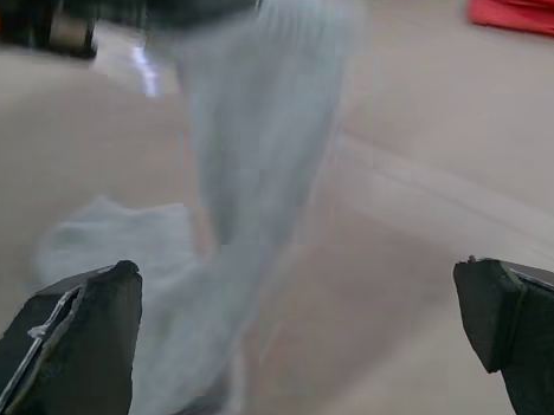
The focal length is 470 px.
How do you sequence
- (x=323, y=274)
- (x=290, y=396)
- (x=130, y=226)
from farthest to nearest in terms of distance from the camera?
1. (x=130, y=226)
2. (x=323, y=274)
3. (x=290, y=396)

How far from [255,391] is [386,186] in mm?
144

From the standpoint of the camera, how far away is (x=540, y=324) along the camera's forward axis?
7.6 cm

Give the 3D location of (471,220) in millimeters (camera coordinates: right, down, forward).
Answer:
(100, 7, 242)

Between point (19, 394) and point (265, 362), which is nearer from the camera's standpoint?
point (19, 394)

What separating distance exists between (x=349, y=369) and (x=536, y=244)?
11.4cm

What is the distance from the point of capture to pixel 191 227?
0.262 meters

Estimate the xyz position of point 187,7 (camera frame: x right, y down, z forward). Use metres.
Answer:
(-0.032, -0.072, 0.167)

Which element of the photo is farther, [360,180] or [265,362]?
[360,180]

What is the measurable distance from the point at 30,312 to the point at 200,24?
131mm

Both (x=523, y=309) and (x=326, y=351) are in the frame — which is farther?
(x=326, y=351)

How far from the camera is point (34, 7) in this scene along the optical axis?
16.6 centimetres

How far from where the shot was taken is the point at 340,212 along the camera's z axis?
25.8cm

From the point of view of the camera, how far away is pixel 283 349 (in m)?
0.195

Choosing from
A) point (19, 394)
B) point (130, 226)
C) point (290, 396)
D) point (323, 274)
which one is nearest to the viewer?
point (19, 394)

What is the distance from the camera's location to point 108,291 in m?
0.080

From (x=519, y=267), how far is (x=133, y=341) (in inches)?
3.00

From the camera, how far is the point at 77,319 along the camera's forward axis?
6.8cm

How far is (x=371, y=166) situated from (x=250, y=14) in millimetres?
145

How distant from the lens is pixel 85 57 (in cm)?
19.2

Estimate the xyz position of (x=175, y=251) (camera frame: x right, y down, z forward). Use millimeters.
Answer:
(-55, 24, 249)

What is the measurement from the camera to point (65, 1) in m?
0.165

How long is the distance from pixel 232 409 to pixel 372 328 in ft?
0.222
